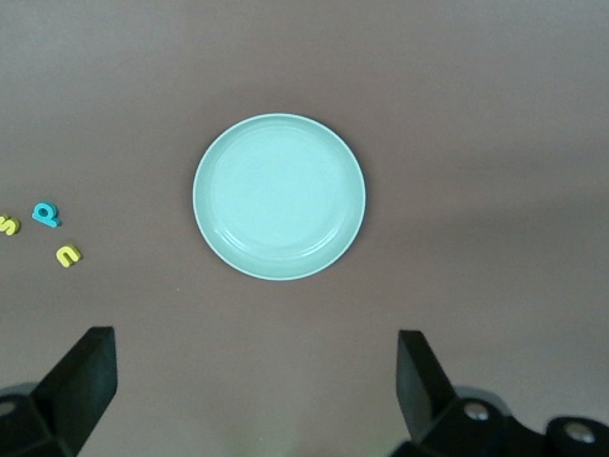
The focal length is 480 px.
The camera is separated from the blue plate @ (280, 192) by 56.9 centimetres.
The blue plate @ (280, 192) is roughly 19.8 centimetres across.
